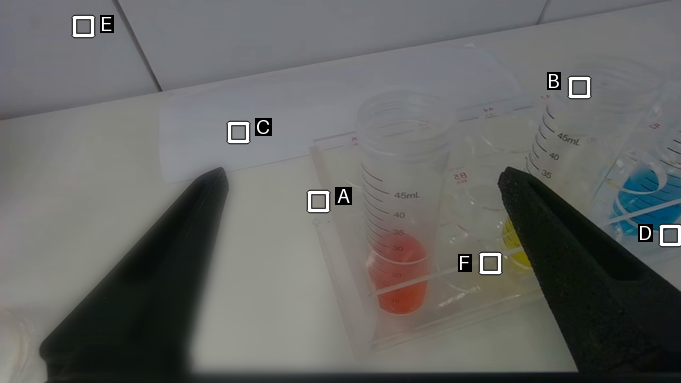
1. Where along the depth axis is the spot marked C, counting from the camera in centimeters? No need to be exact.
27
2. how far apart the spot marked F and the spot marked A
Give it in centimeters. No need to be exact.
11
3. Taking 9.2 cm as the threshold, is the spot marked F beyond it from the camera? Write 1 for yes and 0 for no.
1
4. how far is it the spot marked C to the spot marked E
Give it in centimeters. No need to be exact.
14
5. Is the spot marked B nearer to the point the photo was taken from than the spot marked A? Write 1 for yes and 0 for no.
1
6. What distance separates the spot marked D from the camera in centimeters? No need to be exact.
22
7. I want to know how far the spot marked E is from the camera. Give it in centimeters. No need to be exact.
26
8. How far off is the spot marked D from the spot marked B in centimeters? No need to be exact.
17
